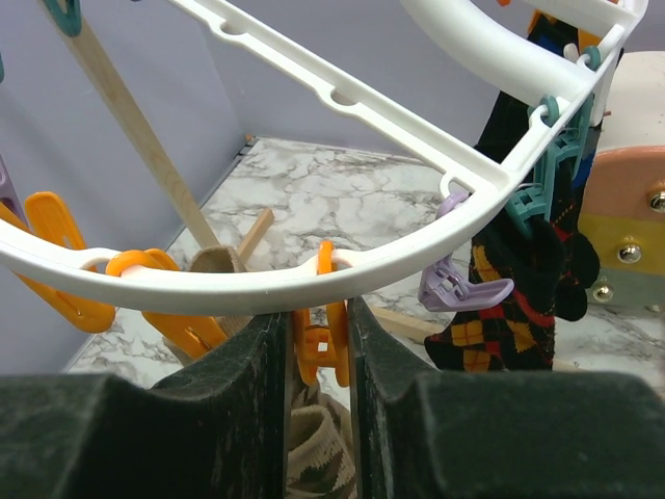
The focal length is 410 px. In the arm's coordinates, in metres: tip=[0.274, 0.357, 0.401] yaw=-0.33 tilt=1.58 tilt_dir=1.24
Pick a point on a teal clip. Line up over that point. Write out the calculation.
Teal clip: pixel (530, 202)
Going straight down, the gripper lands at: (395, 497)
Error right in the image ≈ 0.098 m
Error up in the image ≈ 0.068 m
Image right, in the arm's axes = (cos(yaw), sin(yaw)) = (cos(-0.33), sin(-0.33)) = (0.946, -0.324)
Image up, in the arm's axes = (-sin(yaw), cos(yaw)) = (0.324, 0.946)
Move = error right · image right + error up · image up = 0.098 · (0.946, -0.324) + 0.068 · (0.324, 0.946) = (0.115, 0.033) m
New position = tip + move = (0.274, 0.357) + (0.115, 0.033) = (0.389, 0.390) m
Distance to move = √(0.115² + 0.033²) = 0.120 m
Lined up before moving (within 0.02 m)? 0.120 ≥ 0.02, so no
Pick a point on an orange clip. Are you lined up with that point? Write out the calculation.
Orange clip: pixel (197, 335)
Going straight down, the gripper lands at: (395, 497)
Error right in the image ≈ -0.049 m
Error up in the image ≈ -0.005 m, after correcting for the viewing angle (in raw pixels, the point is above the landing spot)
Image right, in the arm's axes = (cos(yaw), sin(yaw)) = (cos(-0.33), sin(-0.33)) = (0.946, -0.324)
Image up, in the arm's axes = (-sin(yaw), cos(yaw)) = (0.324, 0.946)
Move = error right · image right + error up · image up = -0.049 · (0.946, -0.324) + (-0.005) · (0.324, 0.946) = (-0.048, 0.011) m
New position = tip + move = (0.274, 0.357) + (-0.048, 0.011) = (0.226, 0.368) m
Distance to move = √((-0.048)² + 0.011²) = 0.049 m
Lined up (within 0.02 m)? 0.049 ≥ 0.02, so no
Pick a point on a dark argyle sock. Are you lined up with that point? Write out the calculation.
Dark argyle sock: pixel (509, 335)
Going straight down, the gripper lands at: (395, 497)
Error right in the image ≈ 0.107 m
Error up in the image ≈ 0.070 m
Image right, in the arm's axes = (cos(yaw), sin(yaw)) = (cos(-0.33), sin(-0.33)) = (0.946, -0.324)
Image up, in the arm's axes = (-sin(yaw), cos(yaw)) = (0.324, 0.946)
Move = error right · image right + error up · image up = 0.107 · (0.946, -0.324) + 0.070 · (0.324, 0.946) = (0.124, 0.032) m
New position = tip + move = (0.274, 0.357) + (0.124, 0.032) = (0.398, 0.389) m
Distance to move = √(0.124² + 0.032²) = 0.128 m
Lined up (within 0.02 m)? 0.128 ≥ 0.02, so no
